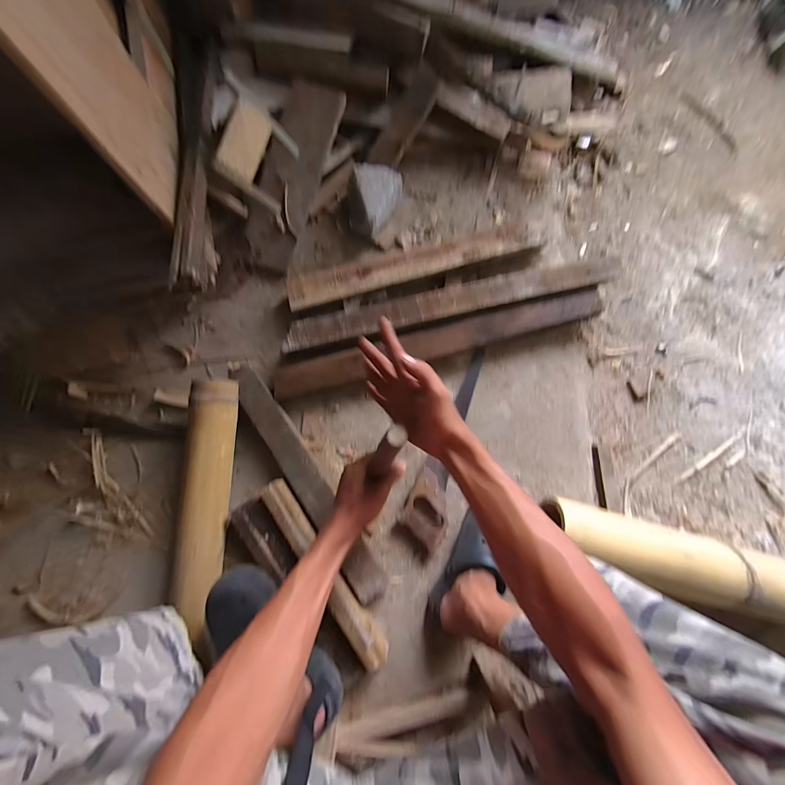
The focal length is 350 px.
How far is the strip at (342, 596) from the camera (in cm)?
63.1
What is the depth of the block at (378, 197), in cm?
78.3
